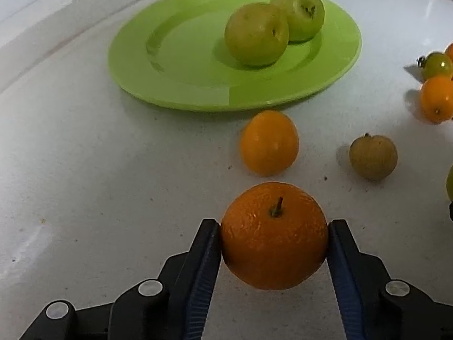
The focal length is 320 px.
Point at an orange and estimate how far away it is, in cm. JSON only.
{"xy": [274, 241], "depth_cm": 10.1}
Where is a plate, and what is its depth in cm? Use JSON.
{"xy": [171, 82], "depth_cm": 22.1}
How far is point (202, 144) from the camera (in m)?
0.201
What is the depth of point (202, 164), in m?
0.191
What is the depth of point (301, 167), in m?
0.190
